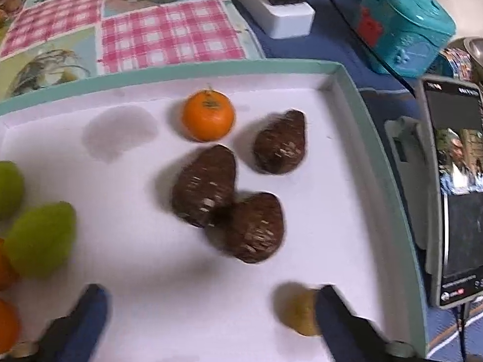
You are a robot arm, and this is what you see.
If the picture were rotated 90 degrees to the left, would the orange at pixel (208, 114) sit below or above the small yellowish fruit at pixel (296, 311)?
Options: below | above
below
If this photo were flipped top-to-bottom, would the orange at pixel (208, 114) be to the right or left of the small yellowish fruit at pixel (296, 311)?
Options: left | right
left
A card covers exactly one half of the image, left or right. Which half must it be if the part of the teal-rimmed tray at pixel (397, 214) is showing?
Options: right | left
left
